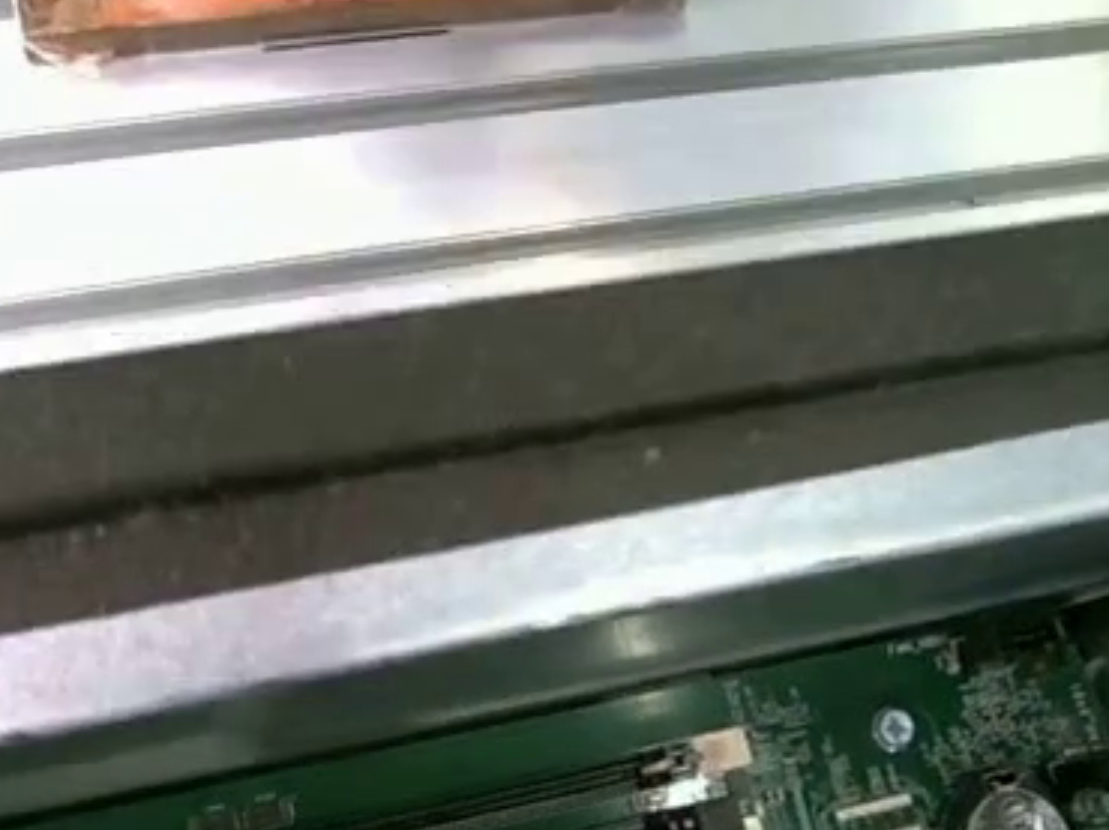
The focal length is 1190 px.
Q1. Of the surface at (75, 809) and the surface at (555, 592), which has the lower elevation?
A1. surface at (75, 809)

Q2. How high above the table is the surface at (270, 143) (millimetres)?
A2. 0

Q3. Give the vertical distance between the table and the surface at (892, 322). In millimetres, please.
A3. 177

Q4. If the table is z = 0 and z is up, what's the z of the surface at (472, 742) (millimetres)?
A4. 27

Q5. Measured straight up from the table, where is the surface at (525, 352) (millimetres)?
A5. 177

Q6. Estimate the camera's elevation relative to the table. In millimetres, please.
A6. 235

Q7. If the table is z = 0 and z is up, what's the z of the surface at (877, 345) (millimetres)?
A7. 177

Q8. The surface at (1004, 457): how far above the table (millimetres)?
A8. 175

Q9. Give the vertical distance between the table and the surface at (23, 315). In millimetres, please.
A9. 0

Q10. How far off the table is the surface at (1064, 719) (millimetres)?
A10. 25

